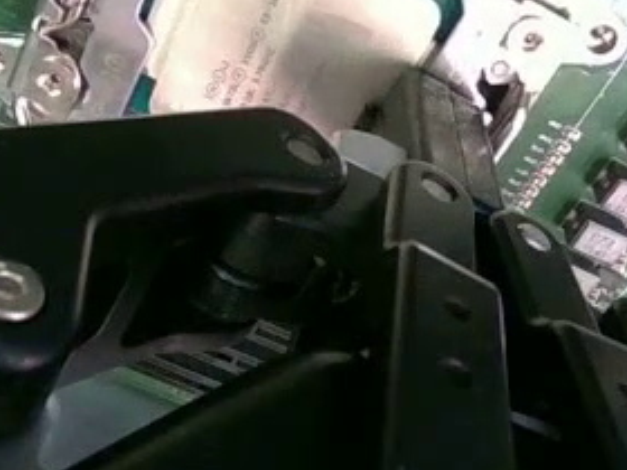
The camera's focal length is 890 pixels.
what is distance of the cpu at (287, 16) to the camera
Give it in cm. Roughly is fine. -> 15 cm.
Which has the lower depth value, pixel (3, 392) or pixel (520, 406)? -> Pixel (3, 392).
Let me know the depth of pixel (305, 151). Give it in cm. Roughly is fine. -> 12 cm.
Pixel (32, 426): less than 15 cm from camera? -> Yes.
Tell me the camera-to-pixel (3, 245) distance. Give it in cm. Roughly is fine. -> 8 cm.
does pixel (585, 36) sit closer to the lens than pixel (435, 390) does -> No.
